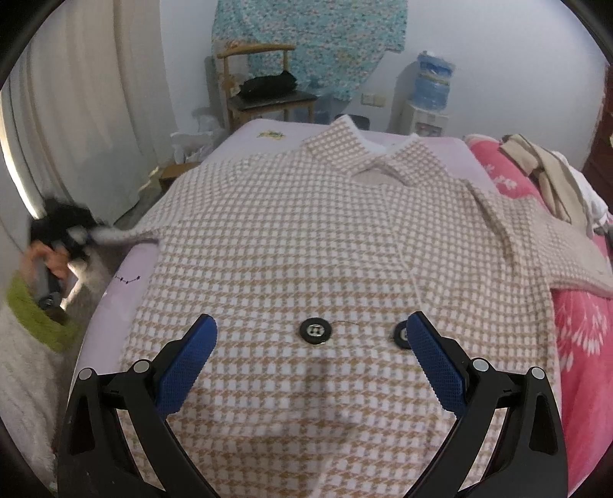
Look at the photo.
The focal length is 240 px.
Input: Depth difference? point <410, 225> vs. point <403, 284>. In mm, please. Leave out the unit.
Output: 64
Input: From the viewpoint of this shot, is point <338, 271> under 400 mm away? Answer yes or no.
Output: yes
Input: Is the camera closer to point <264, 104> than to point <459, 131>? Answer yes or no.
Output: yes
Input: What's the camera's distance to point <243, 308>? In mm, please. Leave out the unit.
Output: 196
